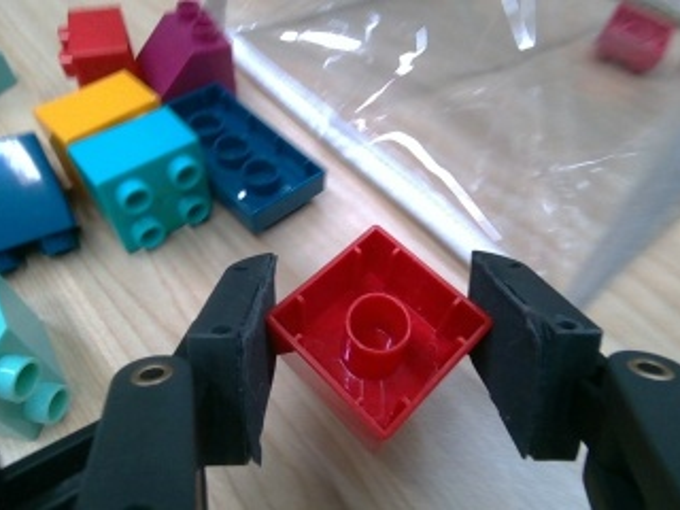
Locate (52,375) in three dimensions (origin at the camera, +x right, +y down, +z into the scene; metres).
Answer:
(-0.070, 0.029, 0.111)

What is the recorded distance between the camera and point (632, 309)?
0.150 m

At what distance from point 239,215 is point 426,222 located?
0.063 m

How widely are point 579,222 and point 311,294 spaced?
0.428ft

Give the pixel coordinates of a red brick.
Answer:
(385, 304)

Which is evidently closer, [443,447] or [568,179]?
[443,447]

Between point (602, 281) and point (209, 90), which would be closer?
point (602, 281)

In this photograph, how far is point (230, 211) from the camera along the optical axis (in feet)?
0.508

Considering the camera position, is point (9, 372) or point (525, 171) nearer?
point (9, 372)

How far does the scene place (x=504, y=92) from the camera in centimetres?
21.6

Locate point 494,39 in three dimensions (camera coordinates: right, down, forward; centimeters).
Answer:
(8.1, -11.4, 24.3)

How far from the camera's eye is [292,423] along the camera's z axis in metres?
0.120

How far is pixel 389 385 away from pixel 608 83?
8.57 inches

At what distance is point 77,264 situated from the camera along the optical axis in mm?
142

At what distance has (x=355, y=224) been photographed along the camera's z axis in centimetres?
16.1

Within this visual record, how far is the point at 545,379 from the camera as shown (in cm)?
6.8

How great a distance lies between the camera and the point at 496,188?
0.582 ft

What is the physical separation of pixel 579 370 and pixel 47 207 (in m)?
0.139
